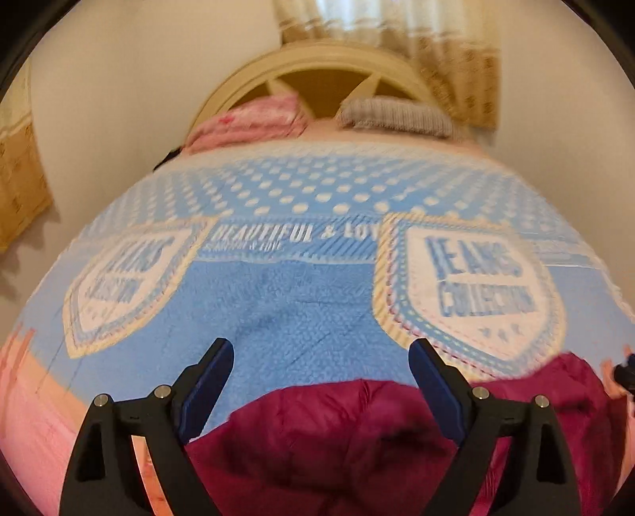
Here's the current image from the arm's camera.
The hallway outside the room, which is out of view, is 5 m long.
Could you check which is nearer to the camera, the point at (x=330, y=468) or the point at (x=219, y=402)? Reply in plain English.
For the point at (x=330, y=468) versus the point at (x=219, y=402), closer to the camera is the point at (x=330, y=468).
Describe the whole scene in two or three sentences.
The photo shows a bedroom with a large bed covered in a blue, white and peach printed spread. A puffy dark red item lies at the near end, close to two black gripper fingers. Pale walls and patterned curtains are in the background.
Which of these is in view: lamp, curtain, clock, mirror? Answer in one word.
Curtain
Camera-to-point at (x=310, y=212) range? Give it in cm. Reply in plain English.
In this image, the depth of the point at (x=310, y=212) is roughly 43.0 cm.
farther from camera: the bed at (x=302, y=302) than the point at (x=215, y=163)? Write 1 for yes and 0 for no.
0
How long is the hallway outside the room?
The hallway is 5 m long.
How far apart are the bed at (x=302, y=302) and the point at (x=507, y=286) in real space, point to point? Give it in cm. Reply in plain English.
The real-world distance between the bed at (x=302, y=302) and the point at (x=507, y=286) is approximately 29.3 cm.
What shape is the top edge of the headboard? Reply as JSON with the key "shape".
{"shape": "arched"}
